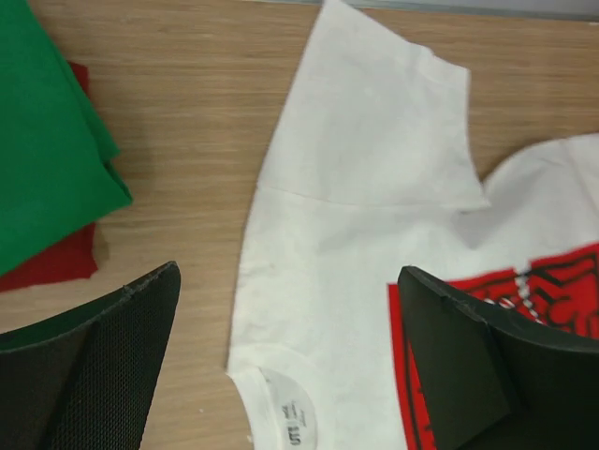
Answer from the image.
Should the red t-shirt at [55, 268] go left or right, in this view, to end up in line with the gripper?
right
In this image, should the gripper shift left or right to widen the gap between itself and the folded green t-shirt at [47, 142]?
right
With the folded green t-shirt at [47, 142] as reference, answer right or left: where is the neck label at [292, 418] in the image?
right
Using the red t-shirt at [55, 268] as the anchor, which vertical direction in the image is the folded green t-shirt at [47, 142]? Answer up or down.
up
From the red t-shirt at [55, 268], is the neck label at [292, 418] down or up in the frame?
down
